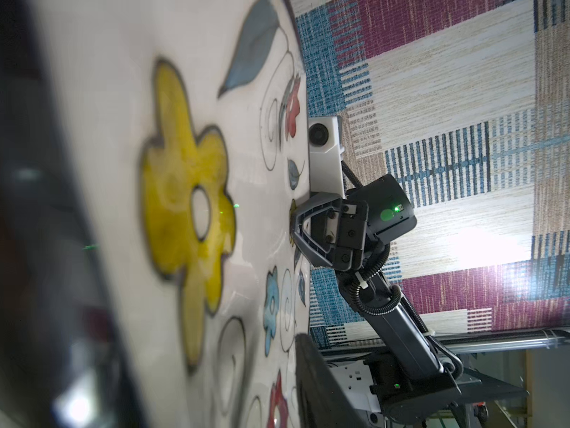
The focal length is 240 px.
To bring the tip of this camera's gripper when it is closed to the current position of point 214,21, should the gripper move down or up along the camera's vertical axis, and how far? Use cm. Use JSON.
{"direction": "up", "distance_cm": 8.8}

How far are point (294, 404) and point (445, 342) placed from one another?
2.849ft

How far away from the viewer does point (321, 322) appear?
83.9cm

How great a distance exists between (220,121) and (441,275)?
0.847 meters

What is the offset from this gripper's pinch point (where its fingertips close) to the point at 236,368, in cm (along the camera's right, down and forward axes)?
(-0.2, 0.0, -1.5)

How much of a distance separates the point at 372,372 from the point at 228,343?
1.617 ft

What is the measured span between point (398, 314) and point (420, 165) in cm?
40.9

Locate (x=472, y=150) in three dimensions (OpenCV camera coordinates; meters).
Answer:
(0.433, -0.141, 0.625)

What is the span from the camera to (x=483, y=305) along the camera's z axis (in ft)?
2.581

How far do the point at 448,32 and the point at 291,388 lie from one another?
69.0 centimetres

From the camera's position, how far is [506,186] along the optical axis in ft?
2.144

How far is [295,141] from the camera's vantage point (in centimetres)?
17.8

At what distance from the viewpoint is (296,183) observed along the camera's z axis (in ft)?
0.627

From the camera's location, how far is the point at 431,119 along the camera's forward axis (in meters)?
0.603

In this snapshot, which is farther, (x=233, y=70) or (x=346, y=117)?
(x=346, y=117)

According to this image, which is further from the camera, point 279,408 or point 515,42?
point 515,42

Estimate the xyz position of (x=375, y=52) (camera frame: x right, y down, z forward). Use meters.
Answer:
(0.198, -0.338, 0.558)

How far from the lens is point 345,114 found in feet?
1.985

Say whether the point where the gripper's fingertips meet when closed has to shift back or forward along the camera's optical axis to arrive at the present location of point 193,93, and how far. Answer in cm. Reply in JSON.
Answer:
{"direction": "back", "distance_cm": 4.8}

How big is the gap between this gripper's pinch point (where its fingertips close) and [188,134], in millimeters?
80

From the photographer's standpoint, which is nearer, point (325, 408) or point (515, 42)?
point (325, 408)

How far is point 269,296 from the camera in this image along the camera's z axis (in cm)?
11.7

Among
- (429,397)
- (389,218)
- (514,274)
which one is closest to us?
(389,218)

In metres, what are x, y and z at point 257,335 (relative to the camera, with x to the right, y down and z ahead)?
(-0.012, 0.047, 0.099)

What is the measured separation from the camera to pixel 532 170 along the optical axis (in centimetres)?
64.0

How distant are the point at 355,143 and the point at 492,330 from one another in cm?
68.2

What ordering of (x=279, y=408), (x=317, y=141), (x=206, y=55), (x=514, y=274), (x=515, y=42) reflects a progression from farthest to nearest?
(x=514, y=274) → (x=515, y=42) → (x=317, y=141) → (x=279, y=408) → (x=206, y=55)
